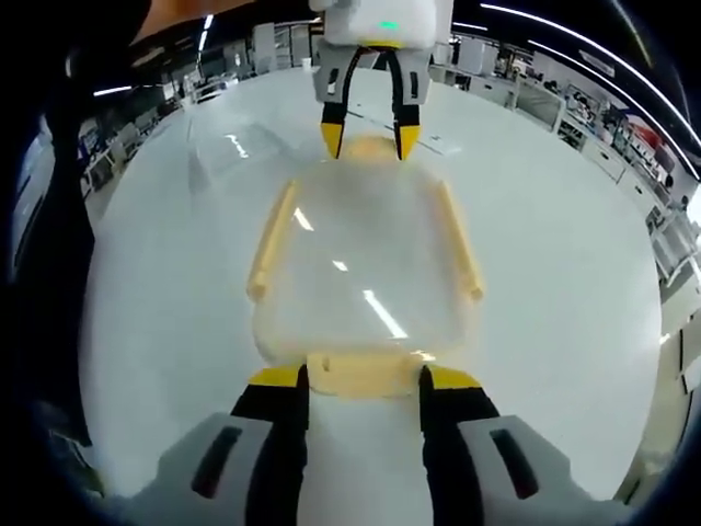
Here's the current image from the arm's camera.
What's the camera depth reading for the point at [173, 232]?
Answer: about 19.3cm
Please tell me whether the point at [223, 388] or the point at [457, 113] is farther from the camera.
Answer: the point at [457, 113]
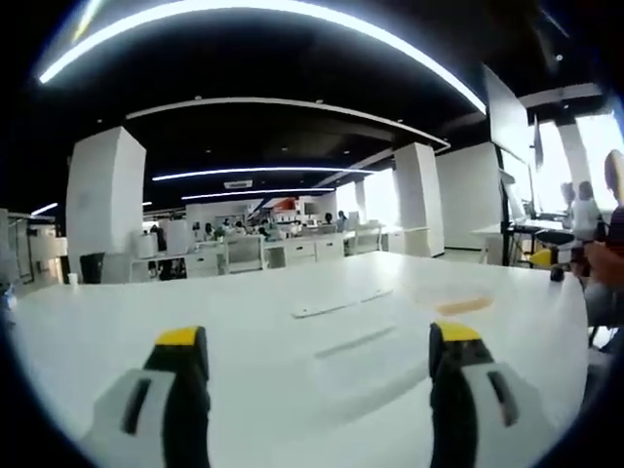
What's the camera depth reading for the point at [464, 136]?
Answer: about 354.9cm
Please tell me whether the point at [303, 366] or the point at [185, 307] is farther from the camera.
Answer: the point at [185, 307]
